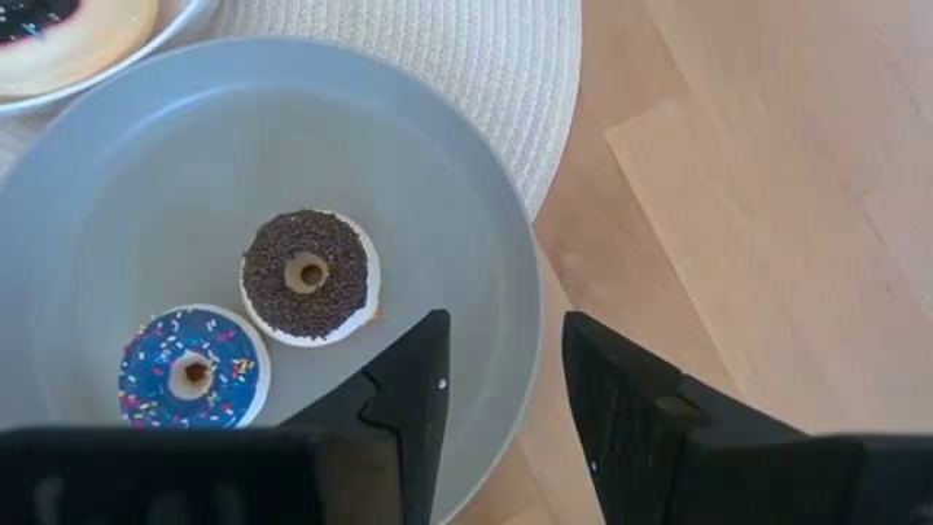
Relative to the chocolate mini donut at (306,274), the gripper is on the right.
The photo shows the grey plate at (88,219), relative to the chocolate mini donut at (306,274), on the left.
